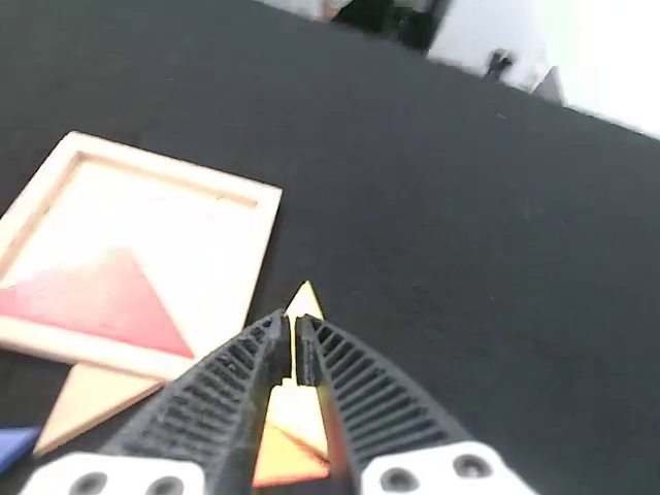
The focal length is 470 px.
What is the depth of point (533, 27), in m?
0.88
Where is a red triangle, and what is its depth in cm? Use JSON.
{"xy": [93, 299], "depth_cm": 20.5}
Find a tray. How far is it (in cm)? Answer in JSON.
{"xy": [175, 171], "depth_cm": 25.3}
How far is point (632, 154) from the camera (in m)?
0.35
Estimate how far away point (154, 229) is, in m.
0.23
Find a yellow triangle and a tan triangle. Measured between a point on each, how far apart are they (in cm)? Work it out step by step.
Yellow triangle: pixel (305, 301), depth ≈ 22.0 cm
Tan triangle: pixel (93, 403), depth ≈ 18.1 cm
Gap in the image plane ≈ 8.7 cm
Depth gap = 22.0 - 18.1 = 3.9 cm
Straight-line distance = sqrt(gap in the image plane^2 + depth gap^2) = sqrt(8.7^2 + 3.9^2) = 9.5 cm
